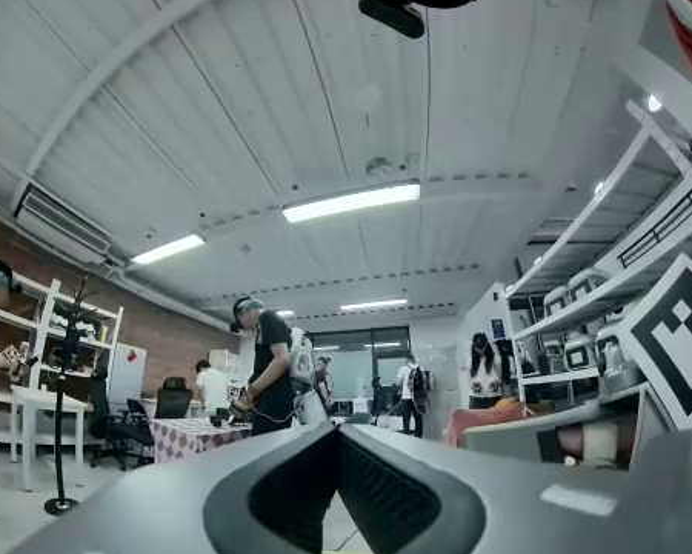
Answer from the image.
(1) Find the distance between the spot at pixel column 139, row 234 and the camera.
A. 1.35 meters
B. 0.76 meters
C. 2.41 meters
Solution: C
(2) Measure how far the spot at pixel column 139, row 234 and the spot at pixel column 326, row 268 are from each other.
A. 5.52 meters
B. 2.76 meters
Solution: B
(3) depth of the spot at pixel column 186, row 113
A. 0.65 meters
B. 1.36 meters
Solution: B
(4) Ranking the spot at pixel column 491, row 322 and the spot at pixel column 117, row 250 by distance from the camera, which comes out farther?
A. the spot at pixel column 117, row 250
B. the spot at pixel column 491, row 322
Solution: B
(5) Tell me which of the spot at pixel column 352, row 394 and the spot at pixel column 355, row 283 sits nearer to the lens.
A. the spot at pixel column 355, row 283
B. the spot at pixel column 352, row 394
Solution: A
